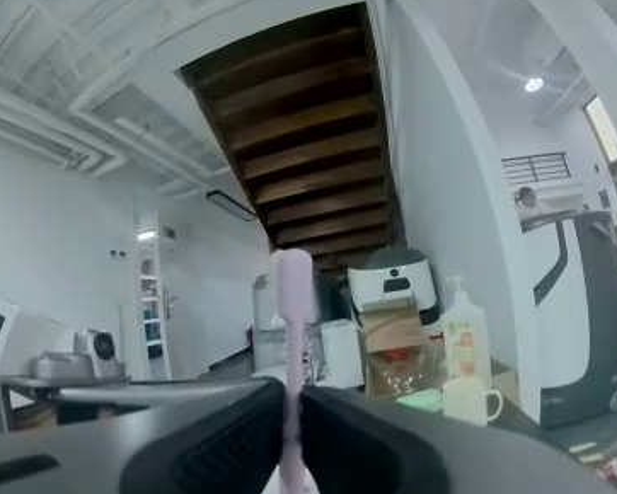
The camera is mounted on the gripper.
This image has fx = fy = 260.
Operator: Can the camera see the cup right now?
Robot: yes
